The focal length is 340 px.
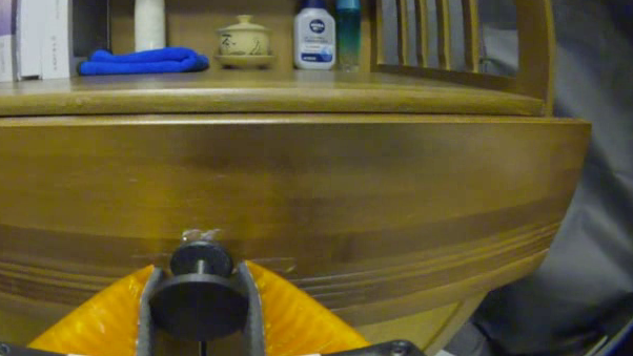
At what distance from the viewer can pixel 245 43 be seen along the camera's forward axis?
392mm

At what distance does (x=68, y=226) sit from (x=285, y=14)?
0.463 metres

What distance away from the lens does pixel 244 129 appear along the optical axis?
0.406 ft

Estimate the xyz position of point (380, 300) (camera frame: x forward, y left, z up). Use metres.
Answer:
(0.187, -0.043, -0.083)

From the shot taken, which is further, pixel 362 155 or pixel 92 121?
pixel 362 155

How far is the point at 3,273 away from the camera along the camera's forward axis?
0.384 ft

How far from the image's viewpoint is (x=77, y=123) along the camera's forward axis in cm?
10.5

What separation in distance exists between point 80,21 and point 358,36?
0.392 m

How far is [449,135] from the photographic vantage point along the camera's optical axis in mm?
153

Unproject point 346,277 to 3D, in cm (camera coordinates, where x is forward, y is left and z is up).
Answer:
(16.9, -1.9, -5.9)

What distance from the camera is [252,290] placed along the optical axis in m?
0.116

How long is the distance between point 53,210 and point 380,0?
524 mm

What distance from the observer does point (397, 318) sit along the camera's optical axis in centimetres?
20.3

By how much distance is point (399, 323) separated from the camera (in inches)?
8.14

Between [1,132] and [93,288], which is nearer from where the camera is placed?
[1,132]

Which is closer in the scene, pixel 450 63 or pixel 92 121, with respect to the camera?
pixel 92 121

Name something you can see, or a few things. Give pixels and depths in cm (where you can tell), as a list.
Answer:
- small lidded ceramic pot [244, 40]: 39.1 cm
- white spray bottle [150, 8]: 36.0 cm
- white pump bottle [312, 32]: 44.2 cm
- folded blue cloth [144, 61]: 30.5 cm
- countertop [260, 91]
- drawer [207, 194]: 13.0 cm
